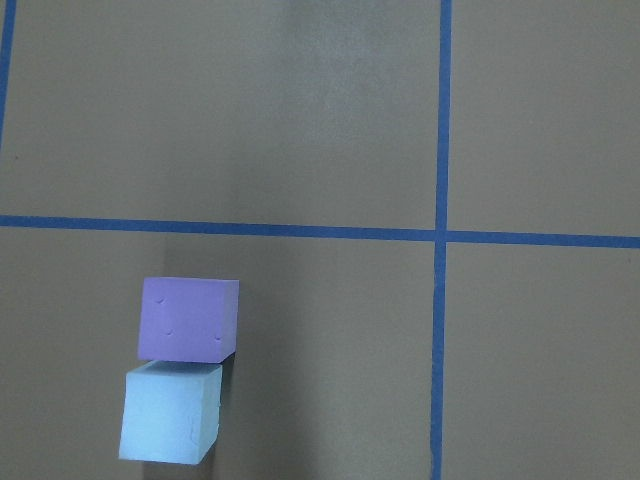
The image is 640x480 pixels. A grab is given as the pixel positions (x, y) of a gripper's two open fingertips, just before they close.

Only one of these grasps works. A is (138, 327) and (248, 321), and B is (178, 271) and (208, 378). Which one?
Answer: A

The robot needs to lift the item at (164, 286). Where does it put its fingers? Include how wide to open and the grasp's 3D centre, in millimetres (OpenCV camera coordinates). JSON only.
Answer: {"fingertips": [[138, 315], [248, 319]], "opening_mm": 89, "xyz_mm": [-103, 64, 374]}

